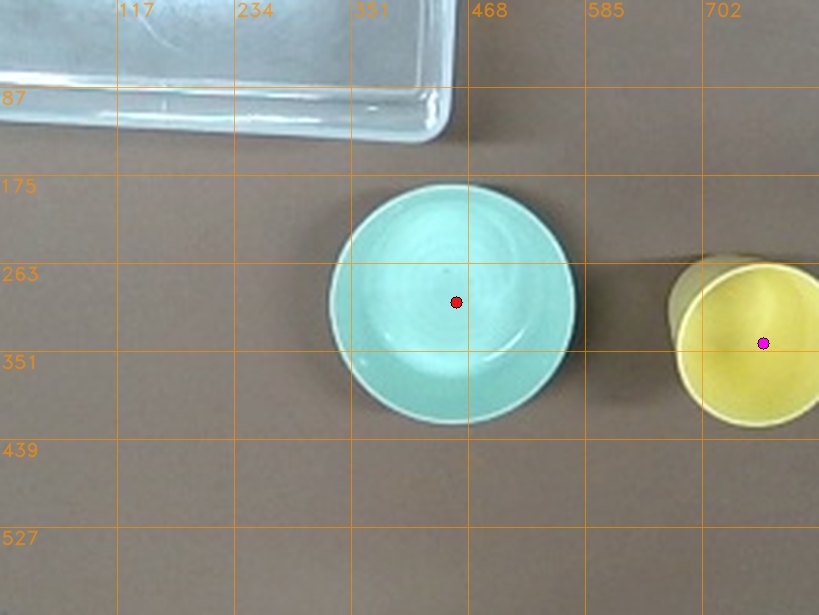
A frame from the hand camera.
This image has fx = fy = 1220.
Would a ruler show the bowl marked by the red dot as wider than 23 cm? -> nope
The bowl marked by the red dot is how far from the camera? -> roughly 63.8 cm
